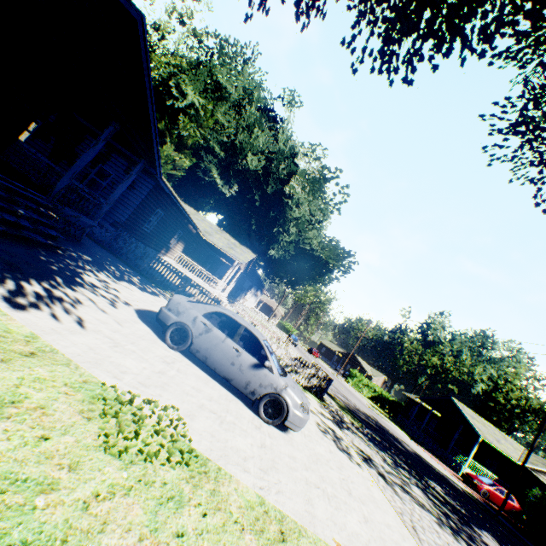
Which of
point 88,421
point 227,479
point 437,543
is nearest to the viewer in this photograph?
point 88,421

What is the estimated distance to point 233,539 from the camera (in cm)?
296

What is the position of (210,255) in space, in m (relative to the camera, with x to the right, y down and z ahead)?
(-9.49, -2.65, 41.31)

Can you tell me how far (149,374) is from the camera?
5.12 m

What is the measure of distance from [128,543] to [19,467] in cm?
110

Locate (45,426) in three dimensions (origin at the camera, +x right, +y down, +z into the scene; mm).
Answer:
(-2279, 1543, 2736)

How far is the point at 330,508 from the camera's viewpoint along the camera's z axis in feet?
16.1

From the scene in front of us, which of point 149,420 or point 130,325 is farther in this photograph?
point 130,325

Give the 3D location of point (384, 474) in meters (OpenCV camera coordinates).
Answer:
(3.75, 6.80, 9.20)

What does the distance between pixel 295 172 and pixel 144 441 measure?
1291 inches

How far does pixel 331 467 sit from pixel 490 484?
27.5 metres

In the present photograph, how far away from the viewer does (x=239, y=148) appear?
30.5m

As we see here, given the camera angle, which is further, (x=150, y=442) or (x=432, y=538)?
(x=432, y=538)

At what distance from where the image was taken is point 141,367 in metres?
5.14

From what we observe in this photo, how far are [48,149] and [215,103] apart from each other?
20.7 m

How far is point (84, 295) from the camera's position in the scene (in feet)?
21.5

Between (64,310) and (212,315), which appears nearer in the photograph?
(64,310)

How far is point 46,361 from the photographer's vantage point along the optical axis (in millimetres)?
3617

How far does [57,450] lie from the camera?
8.52 feet

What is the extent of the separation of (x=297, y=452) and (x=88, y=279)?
23.8 feet

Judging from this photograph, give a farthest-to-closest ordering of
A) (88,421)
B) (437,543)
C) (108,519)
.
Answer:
1. (437,543)
2. (88,421)
3. (108,519)

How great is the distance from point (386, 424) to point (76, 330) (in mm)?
29252

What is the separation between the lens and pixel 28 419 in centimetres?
269
